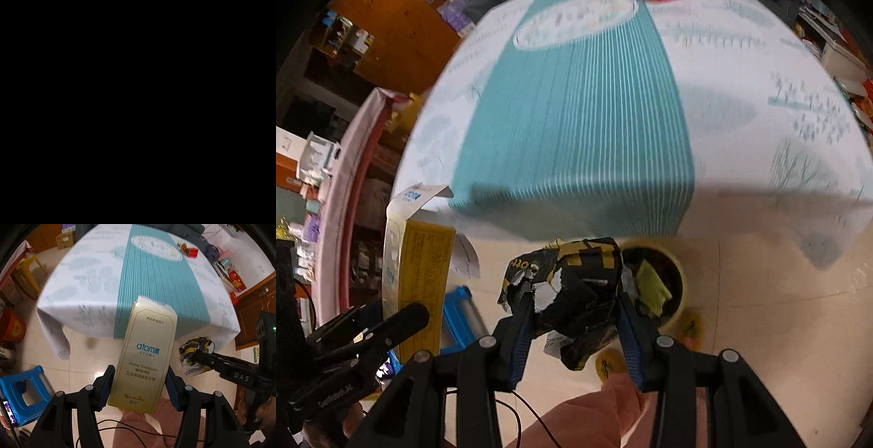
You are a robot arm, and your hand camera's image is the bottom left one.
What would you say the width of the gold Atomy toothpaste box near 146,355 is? To fit around the gold Atomy toothpaste box near 146,355, the fingers should spread 1.9in.
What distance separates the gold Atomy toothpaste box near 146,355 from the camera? The estimated depth of the gold Atomy toothpaste box near 146,355 from the camera is 4.0in.
